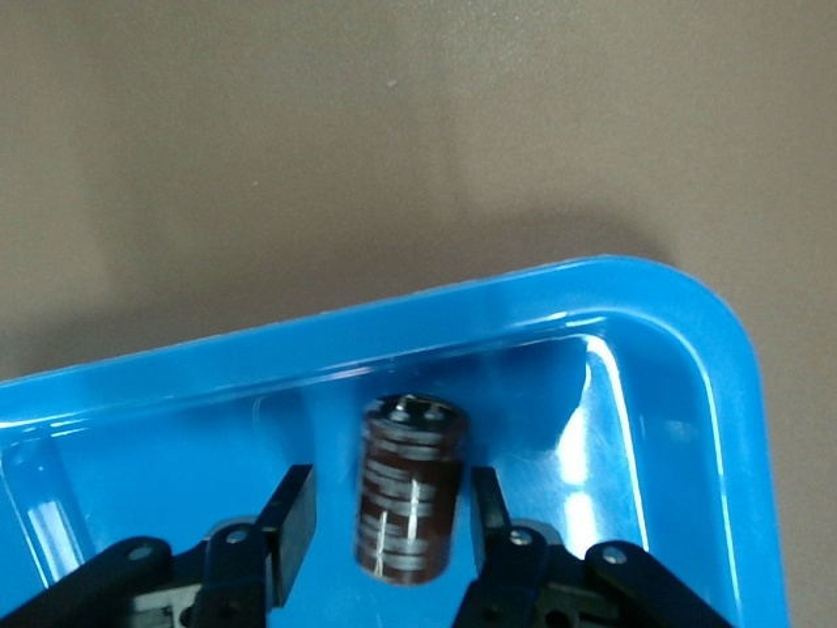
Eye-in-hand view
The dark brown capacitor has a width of 27 millimetres.
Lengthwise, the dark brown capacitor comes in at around 51 millimetres.
